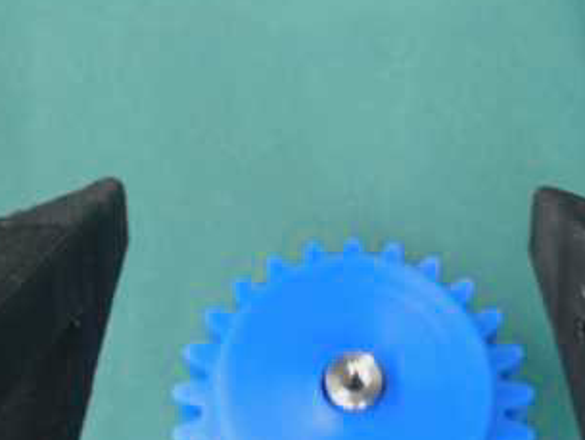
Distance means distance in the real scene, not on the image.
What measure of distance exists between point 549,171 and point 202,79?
0.326ft

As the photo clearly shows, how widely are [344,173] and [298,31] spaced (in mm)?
48

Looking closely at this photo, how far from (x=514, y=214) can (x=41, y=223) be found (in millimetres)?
215

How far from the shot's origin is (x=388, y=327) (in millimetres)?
269

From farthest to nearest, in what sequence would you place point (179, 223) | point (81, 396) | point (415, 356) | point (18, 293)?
point (179, 223)
point (415, 356)
point (81, 396)
point (18, 293)

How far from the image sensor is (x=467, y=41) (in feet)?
1.16

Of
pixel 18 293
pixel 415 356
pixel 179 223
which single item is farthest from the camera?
pixel 179 223

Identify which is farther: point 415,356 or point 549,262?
point 415,356

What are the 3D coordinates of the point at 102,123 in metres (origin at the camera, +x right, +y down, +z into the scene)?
(-0.052, -0.026, 0.343)

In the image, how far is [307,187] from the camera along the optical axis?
1.094ft

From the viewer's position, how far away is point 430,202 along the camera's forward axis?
1.084 ft

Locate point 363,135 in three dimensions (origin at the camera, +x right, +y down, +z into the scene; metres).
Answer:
(0.019, -0.023, 0.340)

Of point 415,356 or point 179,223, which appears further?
point 179,223

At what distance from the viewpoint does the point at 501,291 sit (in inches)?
12.56

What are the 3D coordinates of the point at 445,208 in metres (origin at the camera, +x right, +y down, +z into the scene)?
(0.041, -0.003, 0.330)

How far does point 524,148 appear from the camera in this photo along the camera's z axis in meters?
0.34

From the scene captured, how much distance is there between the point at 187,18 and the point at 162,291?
0.278 ft

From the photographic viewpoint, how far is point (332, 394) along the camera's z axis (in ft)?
0.86

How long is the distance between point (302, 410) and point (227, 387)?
0.02 metres

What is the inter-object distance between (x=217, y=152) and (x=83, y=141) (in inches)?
1.45

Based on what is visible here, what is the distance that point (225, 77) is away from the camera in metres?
0.35

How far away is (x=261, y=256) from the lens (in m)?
0.33
